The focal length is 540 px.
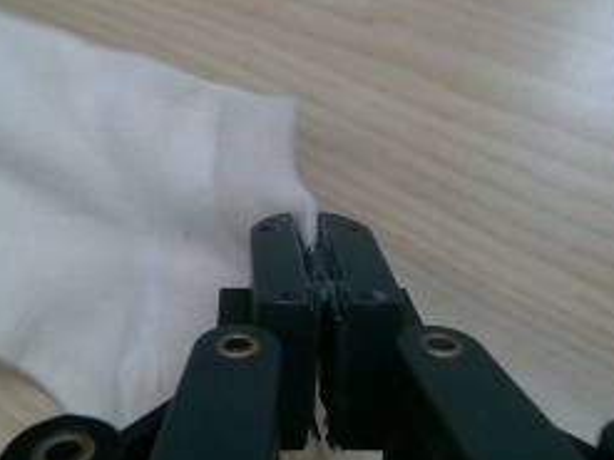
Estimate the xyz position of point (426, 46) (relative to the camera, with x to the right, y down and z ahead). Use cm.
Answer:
(3.9, -6.2, 18.4)

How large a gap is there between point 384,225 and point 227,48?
85 mm

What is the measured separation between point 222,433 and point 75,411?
0.061 metres

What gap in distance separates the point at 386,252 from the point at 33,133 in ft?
0.318

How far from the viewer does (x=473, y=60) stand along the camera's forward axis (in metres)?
0.181

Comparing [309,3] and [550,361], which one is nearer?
[550,361]

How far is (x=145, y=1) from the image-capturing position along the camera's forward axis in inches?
7.70

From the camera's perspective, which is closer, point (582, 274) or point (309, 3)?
point (582, 274)

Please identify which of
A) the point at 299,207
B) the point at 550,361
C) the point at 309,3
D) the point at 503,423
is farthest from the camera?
the point at 309,3

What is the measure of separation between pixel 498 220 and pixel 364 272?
79mm

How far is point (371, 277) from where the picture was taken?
82mm

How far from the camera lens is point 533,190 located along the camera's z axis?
0.155 m

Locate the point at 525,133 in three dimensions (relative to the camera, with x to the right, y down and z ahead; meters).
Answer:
(0.064, -0.029, 0.166)

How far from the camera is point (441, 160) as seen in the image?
160 millimetres

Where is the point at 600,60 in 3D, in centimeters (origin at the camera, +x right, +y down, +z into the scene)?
(9.4, -5.4, 18.2)

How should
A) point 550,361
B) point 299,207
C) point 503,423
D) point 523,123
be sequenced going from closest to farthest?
1. point 503,423
2. point 299,207
3. point 550,361
4. point 523,123

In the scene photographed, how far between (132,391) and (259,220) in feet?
0.138

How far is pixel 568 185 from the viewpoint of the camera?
0.156m

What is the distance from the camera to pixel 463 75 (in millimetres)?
177

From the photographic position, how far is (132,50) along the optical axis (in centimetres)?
18.2

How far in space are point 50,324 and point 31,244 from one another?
2.5 centimetres

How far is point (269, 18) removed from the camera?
0.191m

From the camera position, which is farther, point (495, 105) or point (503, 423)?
point (495, 105)
